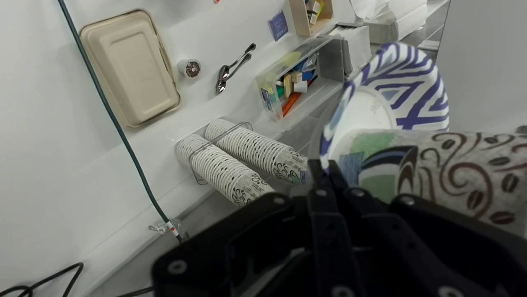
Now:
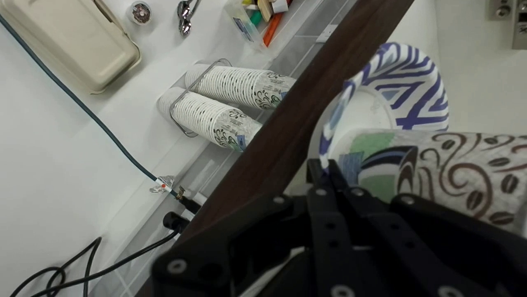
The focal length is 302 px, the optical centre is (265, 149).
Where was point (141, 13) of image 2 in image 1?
[193, 69]
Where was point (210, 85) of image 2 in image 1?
[231, 143]
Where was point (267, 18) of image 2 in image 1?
[287, 94]
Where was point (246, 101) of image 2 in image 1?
[263, 167]
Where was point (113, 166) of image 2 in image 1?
[117, 194]
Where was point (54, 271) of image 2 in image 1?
[22, 291]
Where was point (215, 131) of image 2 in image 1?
[234, 189]
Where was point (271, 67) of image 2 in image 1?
[283, 137]
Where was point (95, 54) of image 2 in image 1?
[146, 95]
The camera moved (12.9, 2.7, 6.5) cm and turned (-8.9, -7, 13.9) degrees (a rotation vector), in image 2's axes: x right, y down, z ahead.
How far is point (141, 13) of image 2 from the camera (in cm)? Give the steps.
Match in image 1: (193, 69)
Lens distortion: small
With the camera's turn undone = (193, 69) rotated by (8.9, 7, -13.9) degrees = (205, 36)
Shift in x = 205 - 141 = 64 px
Pixels from centre = 205 - 265 = -60 px
Depth = (focal length * move right - pixels from centre * move ahead) / shift = (302 * 12.9 - (-60) * 6.5) / 64 = (3895.8 - (-390)) / 64 = 4285.8 / 64 = 67.0 cm
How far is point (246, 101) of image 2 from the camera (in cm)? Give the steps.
Match in image 1: (263, 167)
Lens distortion: small
With the camera's turn undone = (263, 167) rotated by (8.9, 7, -13.9) degrees = (299, 116)
Shift in x = 299 - 246 = 53 px
Pixels from centre = 299 - 265 = 34 px
Depth = (focal length * move right - pixels from centre * move ahead) / shift = (302 * 12.9 - 34 * 6.5) / 53 = (3895.8 - 221) / 53 = 3674.8 / 53 = 69.3 cm
